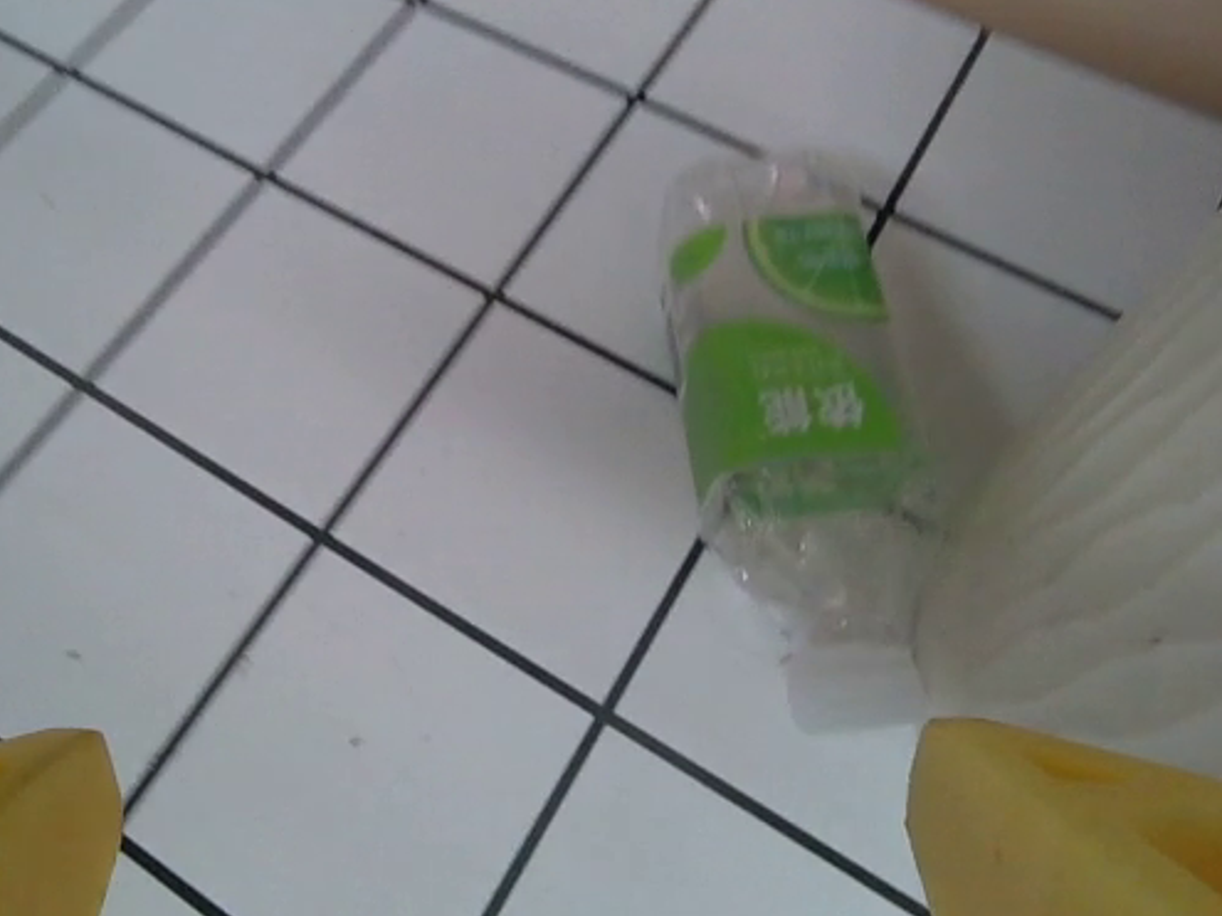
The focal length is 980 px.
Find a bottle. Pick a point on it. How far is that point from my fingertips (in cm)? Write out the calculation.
Where the fingertips would meet: at (512, 777), depth ≈ 9.3 cm
Bottle: at (806, 455), depth ≈ 24.8 cm
Forward = object depth − fingertip depth = 24.8 − 9.3 = 15.5 cm
Right of the fingertips ≈ 7.8 cm
Down from the fingertips ≈ -2.5 cm
Total distance = √(forward² + right² + down²) = √(15.5² + 7.8² + (-2.5)²) = 17.5 cm
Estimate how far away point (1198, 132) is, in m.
0.35
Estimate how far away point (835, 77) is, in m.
0.37
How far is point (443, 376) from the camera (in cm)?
32.1
